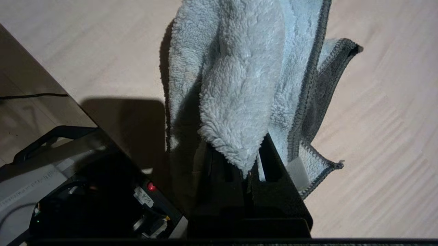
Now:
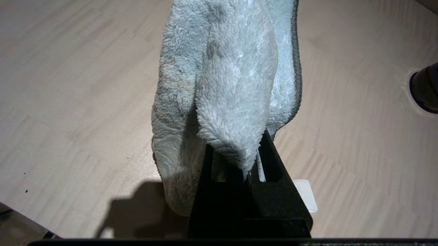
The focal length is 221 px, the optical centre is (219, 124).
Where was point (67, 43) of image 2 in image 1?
out of view
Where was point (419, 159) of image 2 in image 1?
out of view
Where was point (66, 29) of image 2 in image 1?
out of view
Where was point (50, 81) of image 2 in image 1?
out of view
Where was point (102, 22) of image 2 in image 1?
out of view
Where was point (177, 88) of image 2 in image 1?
moved
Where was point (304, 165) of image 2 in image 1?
[405, 166]
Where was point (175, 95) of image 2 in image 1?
moved
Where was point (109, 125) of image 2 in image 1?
hidden
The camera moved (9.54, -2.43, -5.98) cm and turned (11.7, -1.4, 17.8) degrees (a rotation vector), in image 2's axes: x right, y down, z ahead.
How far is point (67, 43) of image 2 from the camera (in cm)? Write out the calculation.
Same point in image 1: out of view, so can't triangulate
Depth ~ 24.5 cm
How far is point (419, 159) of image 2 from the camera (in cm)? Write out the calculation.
Same point in image 1: out of view, so can't triangulate
Depth ~ 29.2 cm
